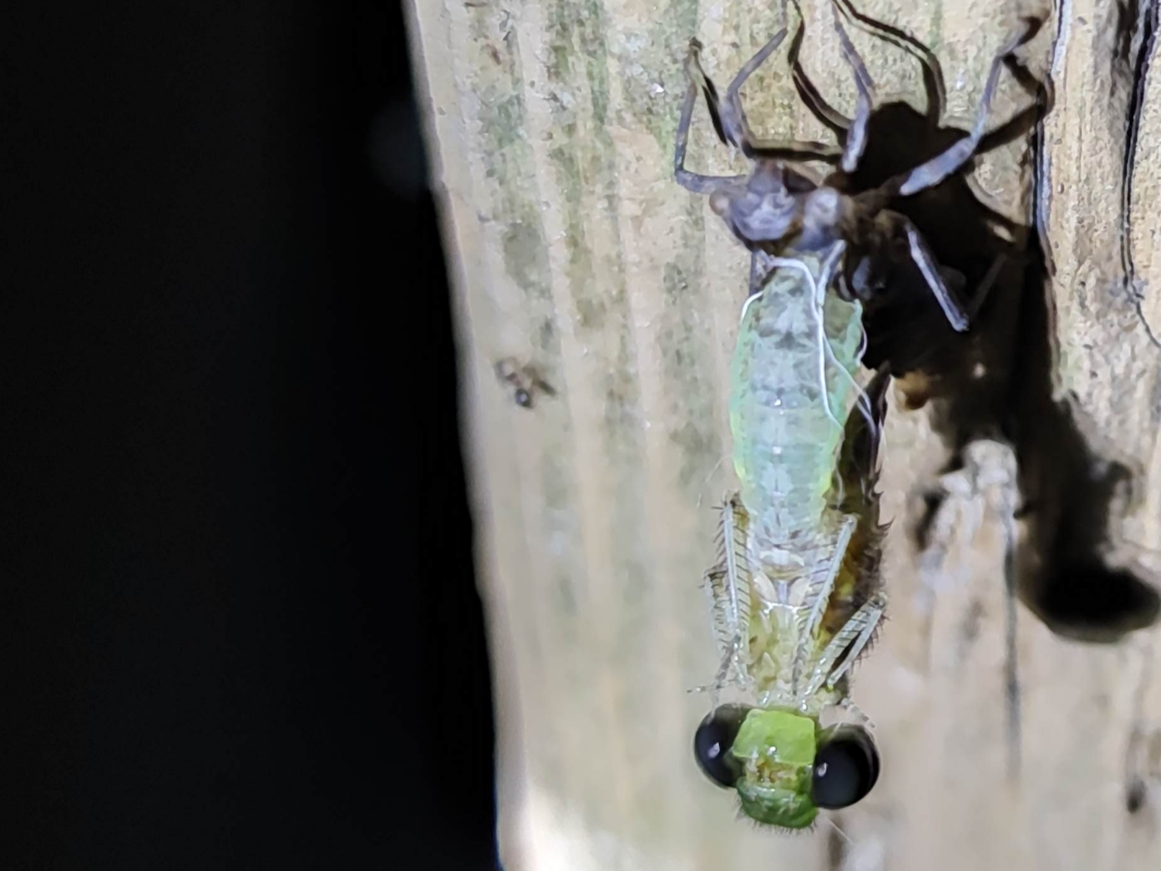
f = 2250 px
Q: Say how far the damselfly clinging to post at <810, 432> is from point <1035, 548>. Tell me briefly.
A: 1.2 cm
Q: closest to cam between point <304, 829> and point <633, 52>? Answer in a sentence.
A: Point <633, 52> is nearer the lens.
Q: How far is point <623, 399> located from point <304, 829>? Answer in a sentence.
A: The distance is about 2.9 cm.
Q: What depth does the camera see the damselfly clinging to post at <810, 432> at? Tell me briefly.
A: Approximately 9.1 cm.
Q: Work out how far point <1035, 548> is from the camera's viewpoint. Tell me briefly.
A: Around 9.6 cm.
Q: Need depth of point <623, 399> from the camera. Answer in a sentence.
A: Point <623, 399> sits about 9.8 cm away.
